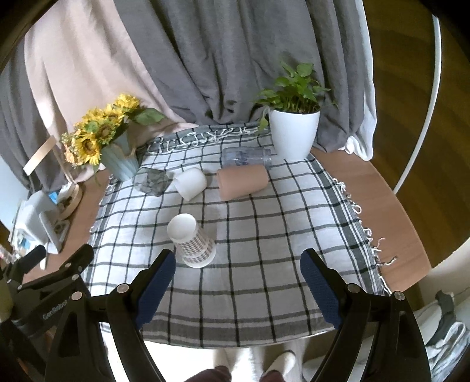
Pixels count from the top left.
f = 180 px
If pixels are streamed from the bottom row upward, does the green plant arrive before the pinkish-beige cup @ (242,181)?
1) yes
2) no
2
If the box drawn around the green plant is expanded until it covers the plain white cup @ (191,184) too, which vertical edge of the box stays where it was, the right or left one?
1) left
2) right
2
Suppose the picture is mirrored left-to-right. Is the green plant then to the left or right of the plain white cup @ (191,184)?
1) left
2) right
1
